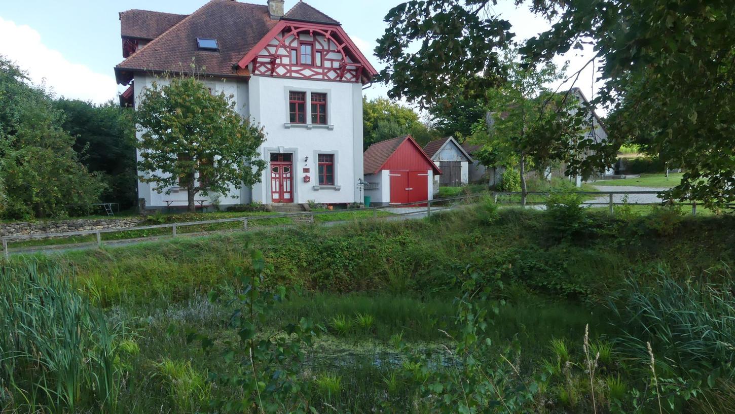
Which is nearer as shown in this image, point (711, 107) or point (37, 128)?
point (711, 107)

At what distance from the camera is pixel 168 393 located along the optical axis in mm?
4375

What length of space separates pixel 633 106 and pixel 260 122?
56.0ft

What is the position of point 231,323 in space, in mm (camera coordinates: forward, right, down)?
(2812, -782, 671)

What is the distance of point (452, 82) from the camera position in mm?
5312

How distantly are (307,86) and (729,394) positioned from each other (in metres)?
19.9

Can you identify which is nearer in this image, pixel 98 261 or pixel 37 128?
pixel 98 261

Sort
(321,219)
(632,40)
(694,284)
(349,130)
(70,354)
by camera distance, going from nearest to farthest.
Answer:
(632,40) < (70,354) < (694,284) < (321,219) < (349,130)

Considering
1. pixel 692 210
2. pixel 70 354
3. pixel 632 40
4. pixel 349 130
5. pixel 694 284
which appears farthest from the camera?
pixel 349 130

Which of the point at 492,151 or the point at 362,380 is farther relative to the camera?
the point at 492,151

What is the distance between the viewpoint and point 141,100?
17484mm

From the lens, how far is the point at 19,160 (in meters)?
17.5

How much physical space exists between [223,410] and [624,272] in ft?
25.0

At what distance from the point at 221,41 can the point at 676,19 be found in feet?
71.9

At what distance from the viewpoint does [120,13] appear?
75.8 feet

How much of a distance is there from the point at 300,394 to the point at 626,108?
16.6ft

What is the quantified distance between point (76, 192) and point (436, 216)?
44.7 ft

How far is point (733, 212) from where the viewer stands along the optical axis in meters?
9.30

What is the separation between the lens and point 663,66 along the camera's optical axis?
363 centimetres

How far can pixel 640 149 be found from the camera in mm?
9062

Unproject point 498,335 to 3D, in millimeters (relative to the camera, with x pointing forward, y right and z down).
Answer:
(6117, 1644, 1613)

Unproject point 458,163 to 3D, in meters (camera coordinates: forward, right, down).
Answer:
(32.31, 6.03, -2.91)

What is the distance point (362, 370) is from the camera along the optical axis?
4.96 metres
